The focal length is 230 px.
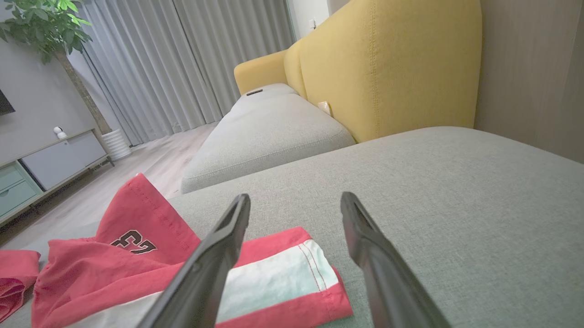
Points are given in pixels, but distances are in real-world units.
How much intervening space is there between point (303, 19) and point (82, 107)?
3032 mm

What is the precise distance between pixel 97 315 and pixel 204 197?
256 mm

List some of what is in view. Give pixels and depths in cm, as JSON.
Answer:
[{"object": "hem", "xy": [320, 270], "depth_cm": 17.3}]

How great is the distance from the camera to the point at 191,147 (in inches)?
98.34

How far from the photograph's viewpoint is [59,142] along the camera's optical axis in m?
2.08

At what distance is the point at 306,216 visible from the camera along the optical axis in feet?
0.90

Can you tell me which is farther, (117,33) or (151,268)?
(117,33)

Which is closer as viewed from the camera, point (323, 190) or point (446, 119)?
point (323, 190)

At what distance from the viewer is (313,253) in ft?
0.60

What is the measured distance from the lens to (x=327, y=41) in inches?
30.84

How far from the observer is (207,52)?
327.6 centimetres

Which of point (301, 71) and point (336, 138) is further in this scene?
point (301, 71)

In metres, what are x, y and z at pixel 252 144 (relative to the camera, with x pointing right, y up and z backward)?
(-0.127, 0.118, -0.704)

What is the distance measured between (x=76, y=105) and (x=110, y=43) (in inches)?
40.58

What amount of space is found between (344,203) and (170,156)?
2676 mm

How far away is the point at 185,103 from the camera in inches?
139.08

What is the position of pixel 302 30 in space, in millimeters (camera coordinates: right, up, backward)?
(113, 1796, -2626)

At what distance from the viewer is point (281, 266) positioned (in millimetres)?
180
